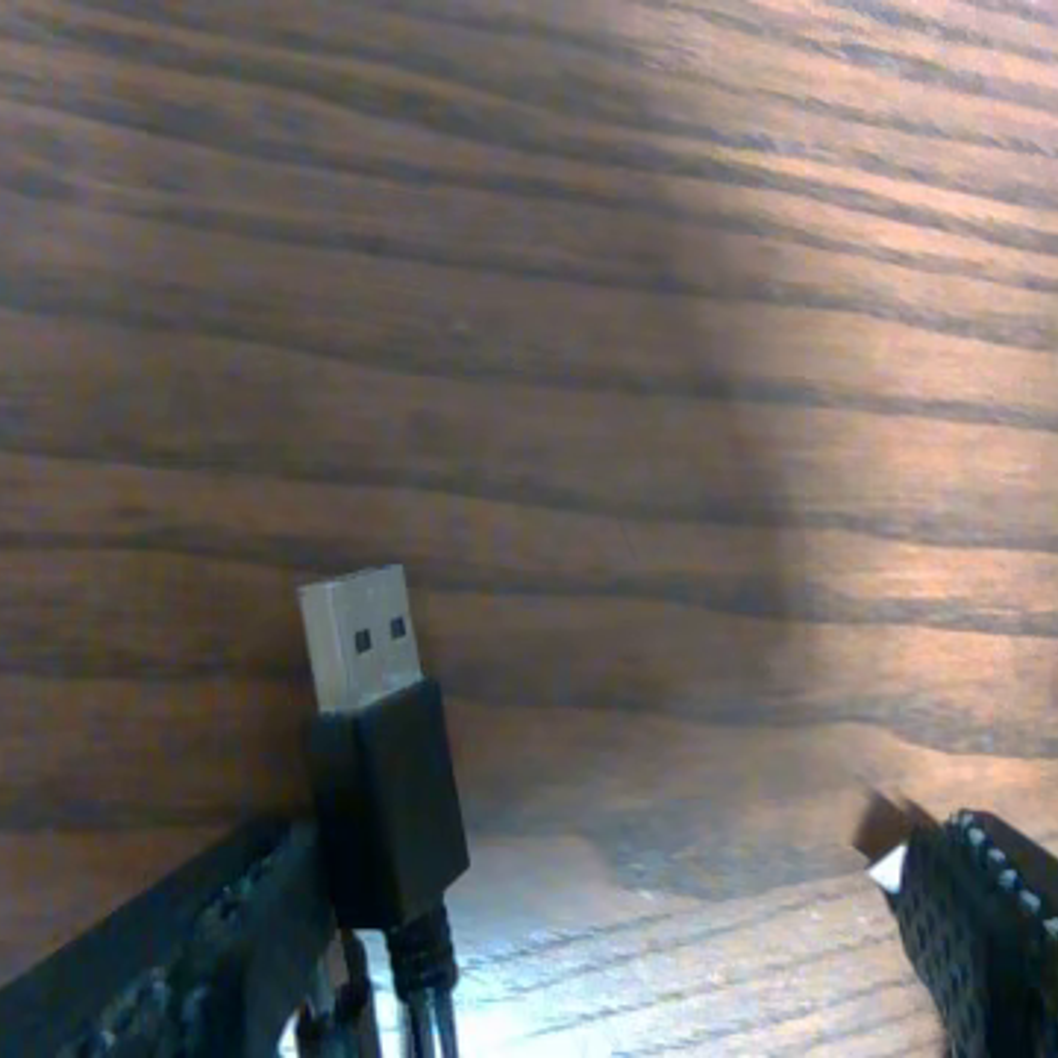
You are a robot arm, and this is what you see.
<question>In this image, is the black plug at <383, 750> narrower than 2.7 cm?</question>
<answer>Yes</answer>
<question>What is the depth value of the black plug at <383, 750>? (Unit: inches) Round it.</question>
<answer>About 4 in</answer>
